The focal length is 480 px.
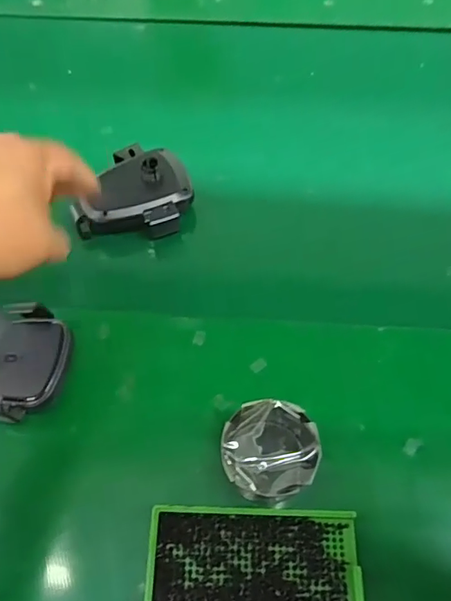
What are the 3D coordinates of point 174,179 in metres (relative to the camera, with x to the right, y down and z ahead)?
(-0.049, -0.110, 0.471)

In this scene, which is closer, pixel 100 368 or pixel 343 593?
pixel 343 593

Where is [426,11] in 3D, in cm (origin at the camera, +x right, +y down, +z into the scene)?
(24.0, -34.0, 62.9)

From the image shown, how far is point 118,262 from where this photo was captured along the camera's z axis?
472mm

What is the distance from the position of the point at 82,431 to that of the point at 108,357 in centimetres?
6.5

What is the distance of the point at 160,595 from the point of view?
28.7 cm

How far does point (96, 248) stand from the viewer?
46.9 centimetres

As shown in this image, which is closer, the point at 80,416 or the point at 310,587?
the point at 310,587

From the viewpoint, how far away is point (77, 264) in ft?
1.526

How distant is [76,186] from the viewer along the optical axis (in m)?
0.340

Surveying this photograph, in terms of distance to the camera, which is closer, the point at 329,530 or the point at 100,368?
the point at 329,530

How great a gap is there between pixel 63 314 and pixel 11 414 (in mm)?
102

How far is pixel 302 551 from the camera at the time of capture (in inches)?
12.01

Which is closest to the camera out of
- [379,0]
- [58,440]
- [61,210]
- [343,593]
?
[343,593]

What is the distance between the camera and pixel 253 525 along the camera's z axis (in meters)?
0.313

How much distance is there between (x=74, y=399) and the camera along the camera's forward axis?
0.391 meters

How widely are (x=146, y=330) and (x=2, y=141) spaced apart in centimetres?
18.4

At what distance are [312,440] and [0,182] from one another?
0.784 feet

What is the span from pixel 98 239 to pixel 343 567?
1.147 ft

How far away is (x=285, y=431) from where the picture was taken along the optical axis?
1.040ft

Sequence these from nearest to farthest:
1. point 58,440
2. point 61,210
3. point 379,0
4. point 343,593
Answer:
point 343,593
point 58,440
point 61,210
point 379,0

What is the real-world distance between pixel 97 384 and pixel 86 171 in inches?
6.58

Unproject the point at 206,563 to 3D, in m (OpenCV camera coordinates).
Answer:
(-0.013, 0.176, 0.301)
